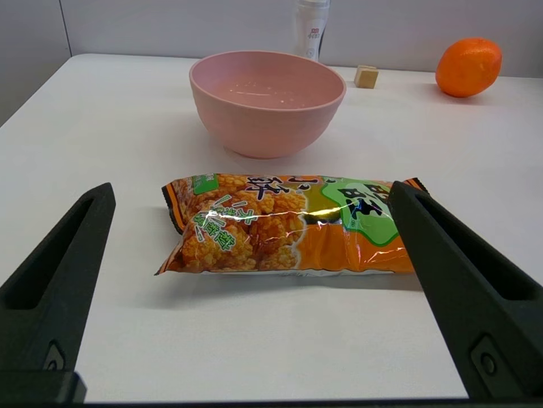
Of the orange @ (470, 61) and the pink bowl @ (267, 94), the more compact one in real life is the orange.
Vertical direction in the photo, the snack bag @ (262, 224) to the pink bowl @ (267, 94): up.
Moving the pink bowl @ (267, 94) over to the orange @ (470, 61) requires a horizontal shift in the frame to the right.
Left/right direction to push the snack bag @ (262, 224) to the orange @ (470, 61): right.
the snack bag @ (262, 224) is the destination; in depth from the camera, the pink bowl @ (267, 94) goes closer
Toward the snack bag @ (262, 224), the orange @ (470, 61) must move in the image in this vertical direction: down.
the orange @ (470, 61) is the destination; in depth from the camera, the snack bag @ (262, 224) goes farther
